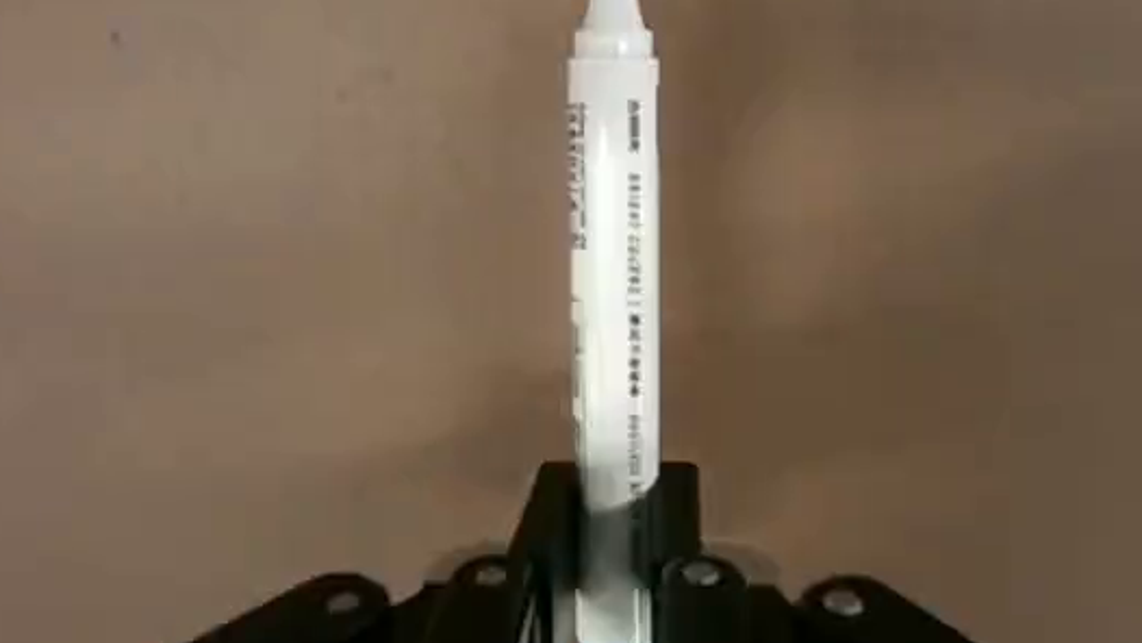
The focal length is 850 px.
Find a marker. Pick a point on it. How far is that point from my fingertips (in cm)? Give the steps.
Where the fingertips would meet: pixel (621, 509), depth: about 15.6 cm
Marker: pixel (611, 77), depth: about 12.8 cm
Ahead = object depth - fingertip depth = 12.8 - 15.6 = -2.8 cm
Right of the fingertips: about 0.0 cm
Down from the fingertips: about -7.5 cm
Total distance = sqrt(ahead^2 + right^2 + down^2) = sqrt((-2.8)^2 + 0.0^2 + (-7.5)^2) = 8.0 cm
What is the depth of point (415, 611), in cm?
10.7
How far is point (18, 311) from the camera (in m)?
0.186
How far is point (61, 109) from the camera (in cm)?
17.8
